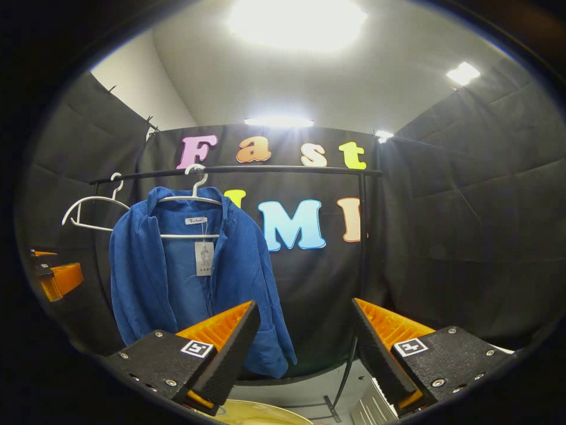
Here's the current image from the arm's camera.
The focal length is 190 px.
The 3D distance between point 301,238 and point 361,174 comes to 63.1 cm.
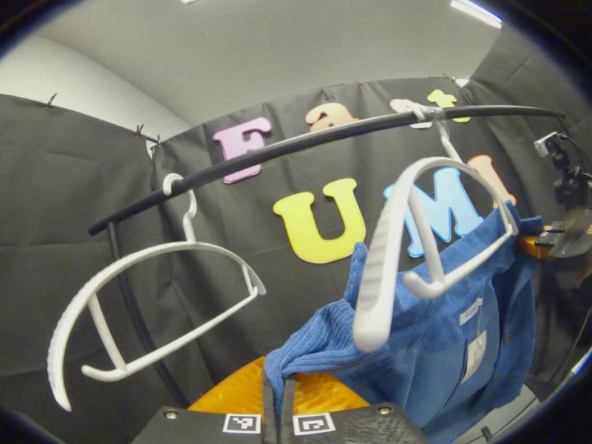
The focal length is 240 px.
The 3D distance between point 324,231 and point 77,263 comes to 87.4 cm.
